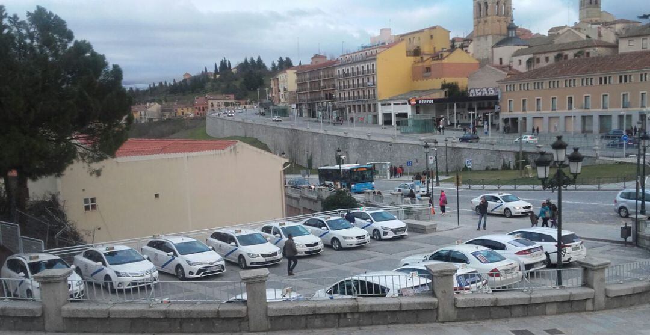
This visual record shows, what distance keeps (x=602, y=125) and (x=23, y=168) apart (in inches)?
2196

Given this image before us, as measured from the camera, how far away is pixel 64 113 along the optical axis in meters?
18.9

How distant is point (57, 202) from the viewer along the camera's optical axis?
24.2 m

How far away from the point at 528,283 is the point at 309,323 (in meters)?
4.79

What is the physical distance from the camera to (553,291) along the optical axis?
1027 cm

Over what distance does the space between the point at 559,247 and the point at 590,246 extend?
8.96m

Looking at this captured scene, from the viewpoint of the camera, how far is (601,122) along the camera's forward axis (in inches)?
2277

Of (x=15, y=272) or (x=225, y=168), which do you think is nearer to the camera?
(x=15, y=272)

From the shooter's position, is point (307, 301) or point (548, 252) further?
point (548, 252)

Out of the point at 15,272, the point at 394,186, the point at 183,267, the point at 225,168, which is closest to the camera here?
the point at 15,272

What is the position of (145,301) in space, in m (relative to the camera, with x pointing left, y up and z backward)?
(3.11, -2.32, -9.52)

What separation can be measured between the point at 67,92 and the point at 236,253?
27.1 ft

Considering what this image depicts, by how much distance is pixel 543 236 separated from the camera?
57.6 ft

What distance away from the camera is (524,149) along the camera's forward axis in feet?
155

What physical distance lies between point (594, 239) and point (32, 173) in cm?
2093

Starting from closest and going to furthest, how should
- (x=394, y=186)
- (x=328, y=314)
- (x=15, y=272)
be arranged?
1. (x=328, y=314)
2. (x=15, y=272)
3. (x=394, y=186)

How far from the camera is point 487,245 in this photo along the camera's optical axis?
16.9 meters

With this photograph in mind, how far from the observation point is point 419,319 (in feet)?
30.7

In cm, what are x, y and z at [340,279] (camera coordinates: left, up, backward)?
(-32, -223, -1091)

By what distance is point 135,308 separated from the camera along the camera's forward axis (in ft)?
29.3

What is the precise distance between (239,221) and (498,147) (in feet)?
93.4

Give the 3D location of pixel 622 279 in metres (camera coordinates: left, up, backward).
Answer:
(-6.21, -2.35, -11.44)
